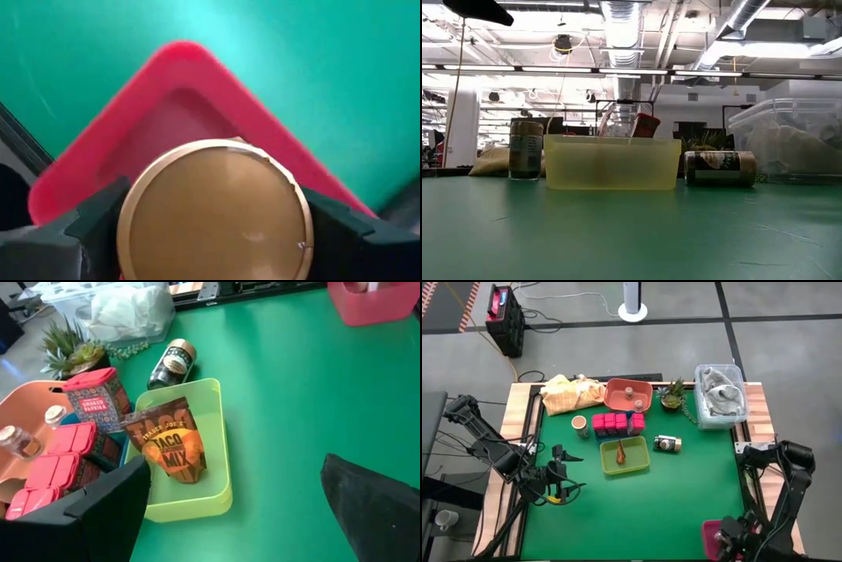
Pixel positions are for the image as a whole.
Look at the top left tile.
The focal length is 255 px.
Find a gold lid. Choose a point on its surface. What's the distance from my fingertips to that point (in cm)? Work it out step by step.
Where the fingertips would meet: pixel (204, 186), depth ≈ 10.9 cm
Gold lid: pixel (215, 208), depth ≈ 7.6 cm
Ahead = object depth - fingertip depth = 7.6 - 10.9 = -3.3 cm
Right of the fingertips ≈ 0.0 cm
Down from the fingertips ≈ 0.1 cm
Distance = sqrt(ahead^2 + right^2 + down^2) = sqrt((-3.3)^2 + 0.0^2 + 0.1^2) = 3.3 cm
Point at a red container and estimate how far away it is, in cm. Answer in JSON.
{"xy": [184, 102], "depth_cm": 18.6}
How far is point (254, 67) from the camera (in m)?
0.20
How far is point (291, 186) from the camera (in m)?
0.08
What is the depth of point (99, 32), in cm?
19.9
